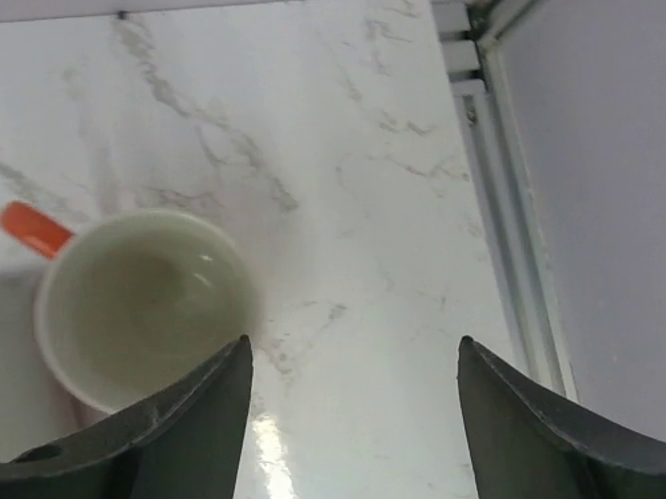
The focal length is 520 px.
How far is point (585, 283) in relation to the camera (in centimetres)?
36.8

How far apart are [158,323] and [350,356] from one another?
114 mm

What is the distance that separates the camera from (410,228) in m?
0.34

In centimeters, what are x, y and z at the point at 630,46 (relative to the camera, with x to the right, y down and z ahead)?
(17.0, -11.7, 29.4)

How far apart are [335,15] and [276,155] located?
0.10 meters

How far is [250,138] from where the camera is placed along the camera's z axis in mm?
323

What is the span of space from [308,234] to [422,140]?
0.328 feet

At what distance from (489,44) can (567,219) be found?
0.477ft

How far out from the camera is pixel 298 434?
307mm

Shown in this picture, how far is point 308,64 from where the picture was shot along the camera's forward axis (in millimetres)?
337

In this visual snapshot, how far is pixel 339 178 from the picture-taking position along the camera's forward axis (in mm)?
332

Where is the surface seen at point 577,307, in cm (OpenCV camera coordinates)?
(18.3, 4.3, 37.9)

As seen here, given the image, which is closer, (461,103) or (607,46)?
(607,46)

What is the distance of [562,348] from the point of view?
384 millimetres

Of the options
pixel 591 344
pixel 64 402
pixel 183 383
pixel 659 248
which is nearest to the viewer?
pixel 183 383

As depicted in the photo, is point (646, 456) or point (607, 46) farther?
point (607, 46)

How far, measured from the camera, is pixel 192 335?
29.8 cm

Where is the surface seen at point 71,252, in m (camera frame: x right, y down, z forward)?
(-0.098, 0.001, 0.201)

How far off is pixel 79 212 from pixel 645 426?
381mm

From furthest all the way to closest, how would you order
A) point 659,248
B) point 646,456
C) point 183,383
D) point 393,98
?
point 393,98 → point 659,248 → point 183,383 → point 646,456

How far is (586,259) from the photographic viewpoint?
36.2 cm

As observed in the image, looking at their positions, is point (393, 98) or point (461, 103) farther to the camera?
point (461, 103)

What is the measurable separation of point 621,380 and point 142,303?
319 mm
